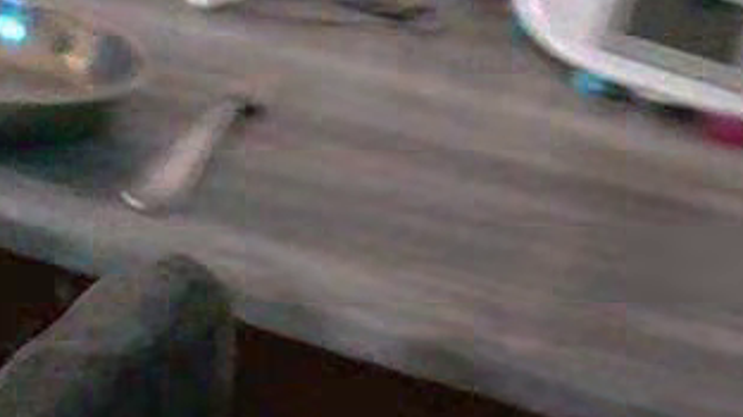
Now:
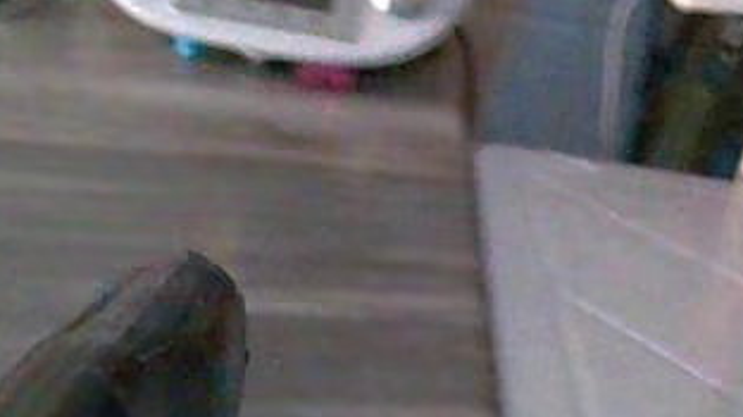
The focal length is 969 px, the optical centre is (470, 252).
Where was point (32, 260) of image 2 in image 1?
[592, 284]
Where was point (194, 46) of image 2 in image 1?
[604, 83]
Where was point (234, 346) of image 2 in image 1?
on the gripper
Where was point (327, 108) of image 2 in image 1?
[734, 160]
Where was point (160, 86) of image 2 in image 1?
[586, 120]
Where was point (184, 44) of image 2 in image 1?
[596, 80]
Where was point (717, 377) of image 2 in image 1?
out of view
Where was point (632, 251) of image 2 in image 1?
out of view
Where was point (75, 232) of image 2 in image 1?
[608, 260]
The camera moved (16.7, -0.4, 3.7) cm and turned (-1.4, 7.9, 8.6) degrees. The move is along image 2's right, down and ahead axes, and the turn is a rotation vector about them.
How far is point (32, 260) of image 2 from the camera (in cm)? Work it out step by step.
Match in image 1: (592, 284)
Lens distortion: small
Without the rotation = (592, 284) rotated by (1.4, -7.9, -8.6) degrees = (460, 252)
Parallax in x = 460 - 32 = 428 px
Pixels from centre = 460 - 470 = -10 px
Depth = (focal length × move right - pixels from centre × move ahead) / parallax = (969 × 16.7 - (-10) × 3.7) / 428 = (16182.3 - (-37)) / 428 = 16219.3 / 428 = 37.9 cm
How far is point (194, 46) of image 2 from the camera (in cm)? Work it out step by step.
Match in image 1: (604, 83)
Lens distortion: small
Without the rotation = (604, 83) rotated by (1.4, -7.9, -8.6) degrees = (442, 52)
Parallax in x = 442 - 194 = 248 px
Pixels from centre = 442 - 470 = -28 px
Depth = (focal length × move right - pixels from centre × move ahead) / parallax = (969 × 16.7 - (-28) × 3.7) / 248 = (16182.3 - (-103.6)) / 248 = 16285.9 / 248 = 65.7 cm
